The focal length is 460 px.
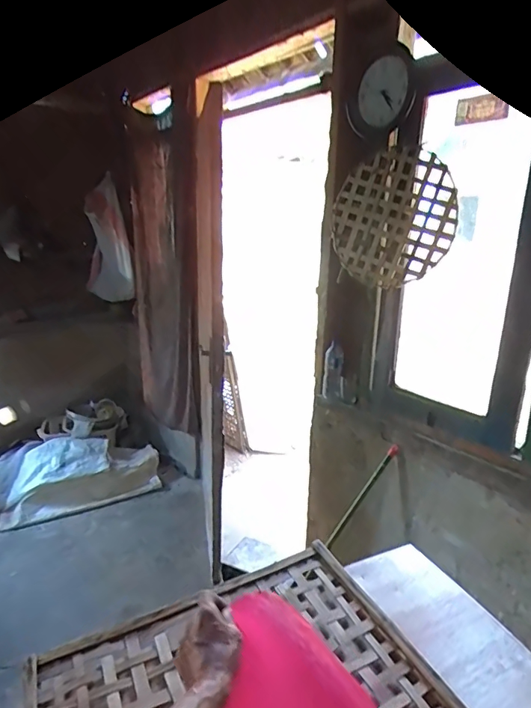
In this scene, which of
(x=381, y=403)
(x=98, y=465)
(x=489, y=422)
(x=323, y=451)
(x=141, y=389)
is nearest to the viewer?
(x=489, y=422)

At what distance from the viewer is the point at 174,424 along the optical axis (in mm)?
2621

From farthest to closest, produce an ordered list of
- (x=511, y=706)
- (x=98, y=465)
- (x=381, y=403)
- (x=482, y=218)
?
(x=98, y=465) > (x=381, y=403) > (x=482, y=218) > (x=511, y=706)

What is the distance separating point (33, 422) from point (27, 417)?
0.050 metres

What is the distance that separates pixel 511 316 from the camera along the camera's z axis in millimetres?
1108

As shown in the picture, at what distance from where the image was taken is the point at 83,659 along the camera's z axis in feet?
2.527

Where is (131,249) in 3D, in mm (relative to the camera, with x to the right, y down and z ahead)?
(-593, -461, 2027)

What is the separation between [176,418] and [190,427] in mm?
132

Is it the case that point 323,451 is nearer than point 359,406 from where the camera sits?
No

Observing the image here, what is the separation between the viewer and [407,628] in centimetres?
83.9

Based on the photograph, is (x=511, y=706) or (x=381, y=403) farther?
(x=381, y=403)

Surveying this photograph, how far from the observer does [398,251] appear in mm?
1292

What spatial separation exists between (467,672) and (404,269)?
0.907 m

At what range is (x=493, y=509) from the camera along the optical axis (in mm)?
1191

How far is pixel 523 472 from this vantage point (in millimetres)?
1132

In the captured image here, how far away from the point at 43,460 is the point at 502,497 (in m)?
2.064

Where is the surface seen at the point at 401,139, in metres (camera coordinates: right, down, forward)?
(0.351, -0.551, 1.180)

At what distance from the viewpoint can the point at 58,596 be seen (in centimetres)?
181.5

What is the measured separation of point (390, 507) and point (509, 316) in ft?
2.265

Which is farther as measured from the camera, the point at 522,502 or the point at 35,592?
the point at 35,592

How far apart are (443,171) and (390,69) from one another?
0.885 feet

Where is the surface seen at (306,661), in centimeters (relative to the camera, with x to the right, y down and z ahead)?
(5.5, 41.8, 62.4)

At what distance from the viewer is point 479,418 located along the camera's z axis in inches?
49.29
